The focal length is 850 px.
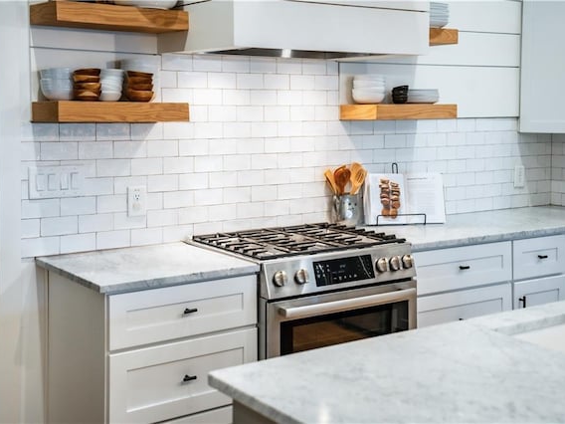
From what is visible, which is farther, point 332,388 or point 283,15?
point 283,15

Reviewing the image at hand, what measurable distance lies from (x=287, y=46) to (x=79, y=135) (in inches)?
36.5

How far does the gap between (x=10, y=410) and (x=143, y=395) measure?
73cm

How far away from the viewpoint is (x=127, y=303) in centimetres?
295

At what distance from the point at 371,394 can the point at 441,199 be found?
2905mm

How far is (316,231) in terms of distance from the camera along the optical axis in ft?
13.0

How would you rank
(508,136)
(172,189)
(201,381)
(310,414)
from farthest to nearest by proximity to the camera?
(508,136) → (172,189) → (201,381) → (310,414)

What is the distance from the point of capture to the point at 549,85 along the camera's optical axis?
4.73 m

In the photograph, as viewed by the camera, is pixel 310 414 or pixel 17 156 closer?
pixel 310 414

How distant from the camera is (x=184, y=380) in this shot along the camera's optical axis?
122 inches

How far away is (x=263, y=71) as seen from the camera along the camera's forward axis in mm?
3939

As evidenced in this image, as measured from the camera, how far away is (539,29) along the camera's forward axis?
476 cm

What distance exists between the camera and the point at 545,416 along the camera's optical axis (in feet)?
4.91

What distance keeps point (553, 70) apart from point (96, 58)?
257 cm

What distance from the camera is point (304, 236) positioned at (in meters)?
3.83

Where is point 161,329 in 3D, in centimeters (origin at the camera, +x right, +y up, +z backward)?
(-43, -42, -303)

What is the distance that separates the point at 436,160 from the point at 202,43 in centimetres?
175

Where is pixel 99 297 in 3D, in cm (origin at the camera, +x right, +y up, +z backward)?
(-63, -30, -295)

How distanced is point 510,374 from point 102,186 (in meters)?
2.25

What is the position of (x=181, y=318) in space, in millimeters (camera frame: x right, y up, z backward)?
(-366, -384, -3082)

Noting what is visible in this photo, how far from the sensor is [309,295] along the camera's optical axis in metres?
3.33

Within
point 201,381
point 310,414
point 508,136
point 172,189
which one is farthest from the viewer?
point 508,136

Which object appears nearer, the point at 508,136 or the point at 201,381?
the point at 201,381
